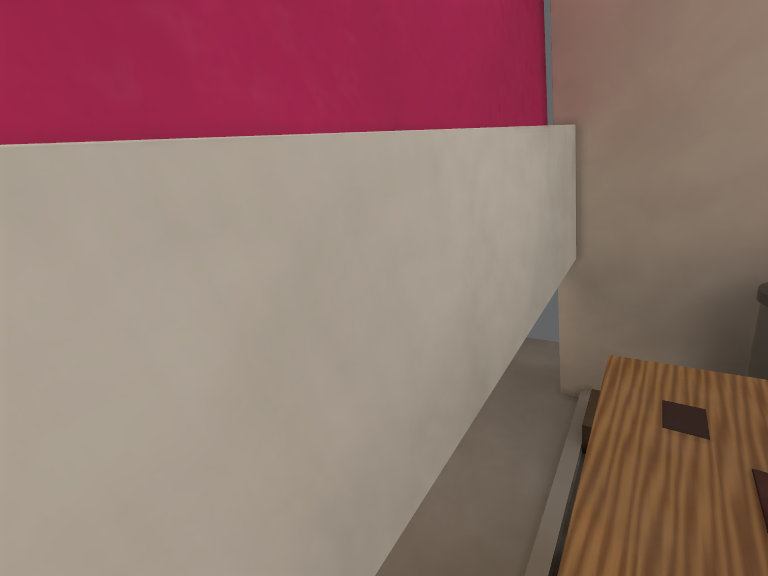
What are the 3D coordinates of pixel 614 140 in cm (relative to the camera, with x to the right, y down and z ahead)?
(89.3, -57.1, 121.6)

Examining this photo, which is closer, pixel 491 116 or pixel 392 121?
pixel 392 121

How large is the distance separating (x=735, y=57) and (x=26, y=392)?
66.89 inches

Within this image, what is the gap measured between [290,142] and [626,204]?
1452 millimetres

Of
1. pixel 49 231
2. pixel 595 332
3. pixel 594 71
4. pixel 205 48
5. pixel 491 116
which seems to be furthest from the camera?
pixel 595 332

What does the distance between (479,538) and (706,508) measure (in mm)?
953

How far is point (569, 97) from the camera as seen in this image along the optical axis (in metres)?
1.252

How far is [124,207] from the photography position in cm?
21.0

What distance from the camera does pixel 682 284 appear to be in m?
1.249

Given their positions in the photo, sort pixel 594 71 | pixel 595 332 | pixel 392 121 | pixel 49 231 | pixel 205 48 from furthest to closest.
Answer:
1. pixel 595 332
2. pixel 594 71
3. pixel 392 121
4. pixel 205 48
5. pixel 49 231

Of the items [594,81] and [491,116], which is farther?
[594,81]

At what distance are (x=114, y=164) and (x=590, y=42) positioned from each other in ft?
5.147

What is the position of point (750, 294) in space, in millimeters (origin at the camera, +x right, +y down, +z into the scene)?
(1332, 24, 1141)

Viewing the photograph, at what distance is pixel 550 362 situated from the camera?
2.013 metres

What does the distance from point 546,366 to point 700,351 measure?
0.781 metres

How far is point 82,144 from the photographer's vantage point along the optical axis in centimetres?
19.3

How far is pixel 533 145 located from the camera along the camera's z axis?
871mm

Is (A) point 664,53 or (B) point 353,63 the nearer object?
(B) point 353,63

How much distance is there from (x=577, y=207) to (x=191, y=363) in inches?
61.43

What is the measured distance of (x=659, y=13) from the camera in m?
1.031

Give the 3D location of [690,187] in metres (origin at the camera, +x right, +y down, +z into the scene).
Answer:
(1.108, -0.363, 1.135)

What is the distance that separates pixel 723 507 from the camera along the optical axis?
43.3cm

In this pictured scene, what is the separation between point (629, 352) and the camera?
1458mm
